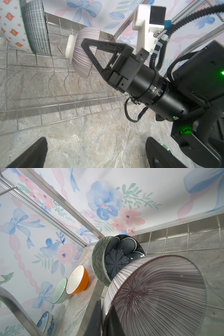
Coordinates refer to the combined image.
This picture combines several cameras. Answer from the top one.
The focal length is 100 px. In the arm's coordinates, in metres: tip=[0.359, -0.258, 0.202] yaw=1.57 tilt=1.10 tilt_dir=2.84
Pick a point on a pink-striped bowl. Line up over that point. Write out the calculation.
Pink-striped bowl: at (81, 52)
Spot straight below the gripper: (54, 148)
Offset right in the picture ≈ -0.008 m (measured parallel to the ground, though from here the point appears right of the landing spot)
Offset up in the picture ≈ 0.143 m
Picture right, in the arm's axes = (cos(yaw), sin(yaw)) = (cos(1.57), sin(1.57)) = (0.001, 1.000)
Picture up, in the arm's axes = (-sin(yaw), cos(yaw)) = (-1.000, 0.001)
Move = offset right · picture right + offset up · picture up = -0.008 · (0.001, 1.000) + 0.143 · (-1.000, 0.001) = (-0.143, -0.008) m
Goal = tip + move = (0.359, -0.258) + (-0.143, -0.008) = (0.216, -0.266) m
Distance to move = √((-0.143)² + (-0.008)²) = 0.143 m
Lined up to begin with (within 0.02 m)? 0.143 ≥ 0.02, so no
